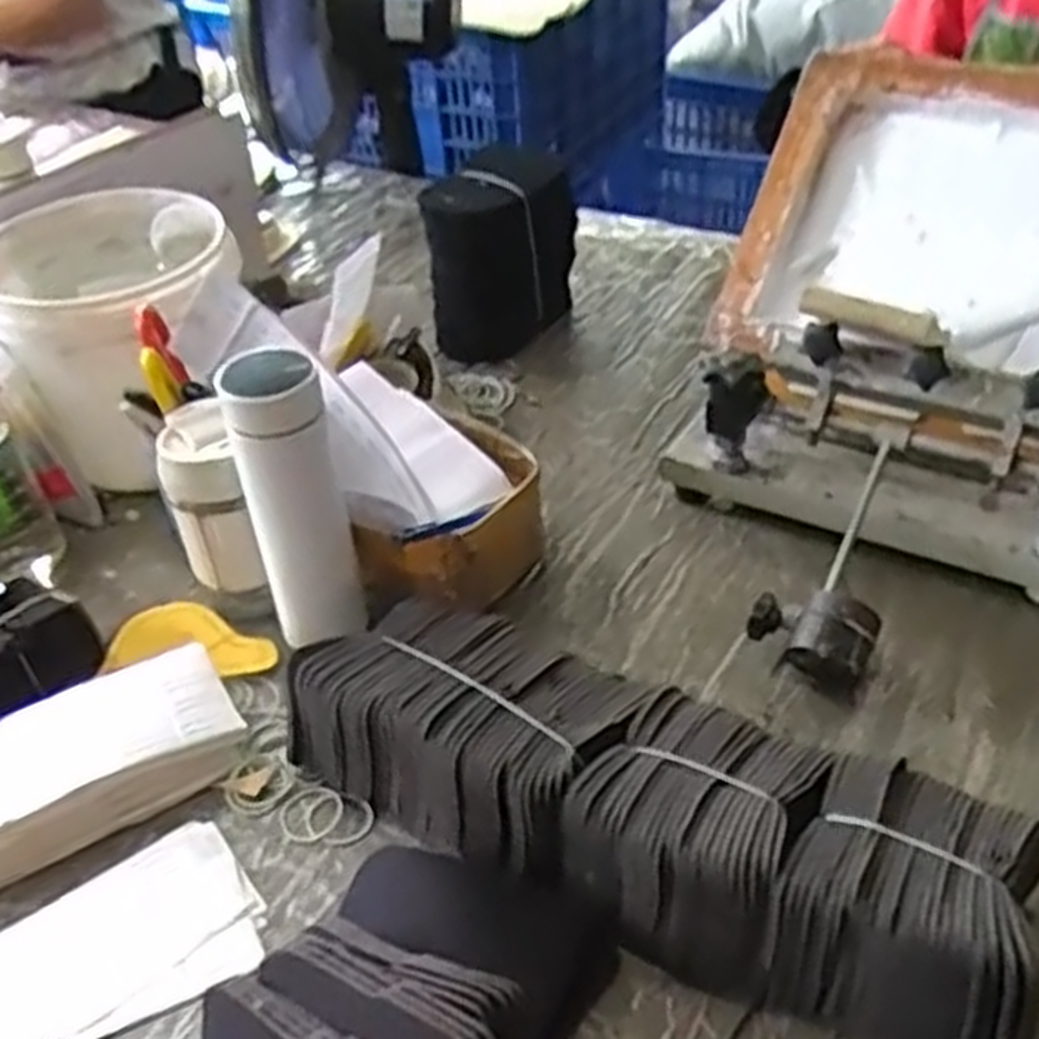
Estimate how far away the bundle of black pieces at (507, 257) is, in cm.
110.1
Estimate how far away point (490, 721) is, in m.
0.66
